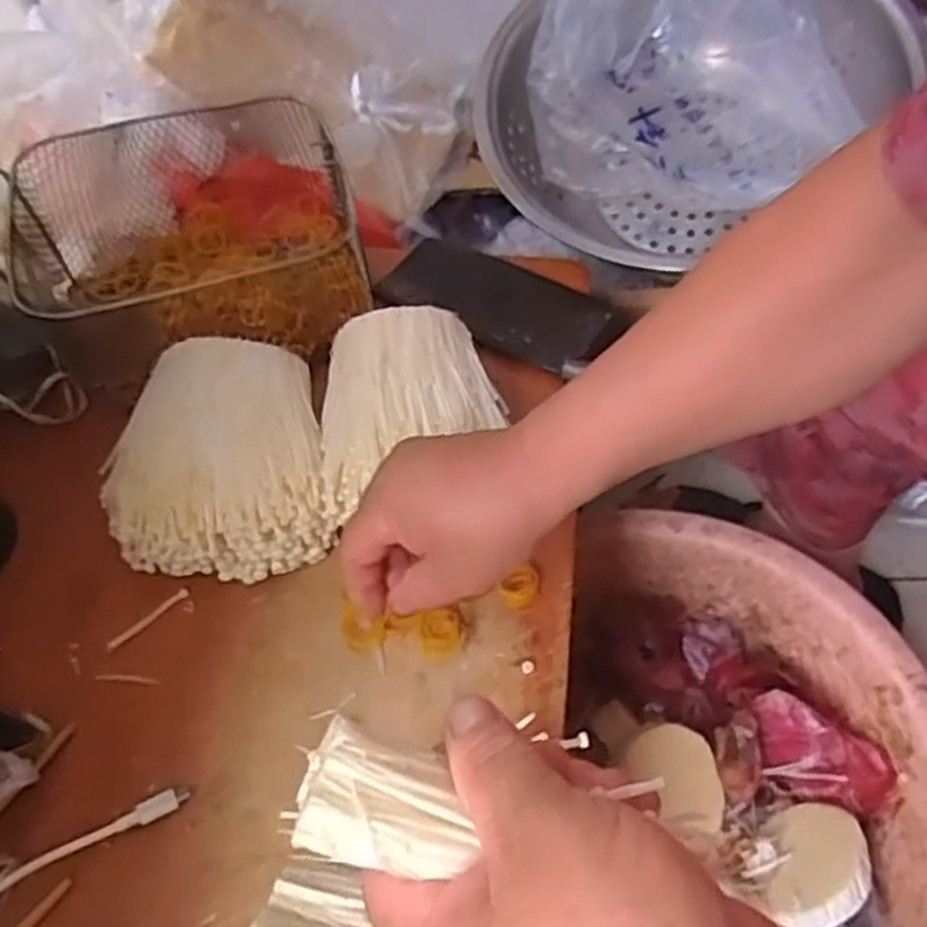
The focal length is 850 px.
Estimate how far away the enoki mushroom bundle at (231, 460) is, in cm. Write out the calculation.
Edges: (219, 336), (221, 581)
Physical size ≈ 14.4 cm
Apparent size = √((221 − 219)² + (581 − 336)²) = 245 px
Distance from the camera = focal length × physical size / apparent size = 850 × 14.4 / 245 = 50.0 cm
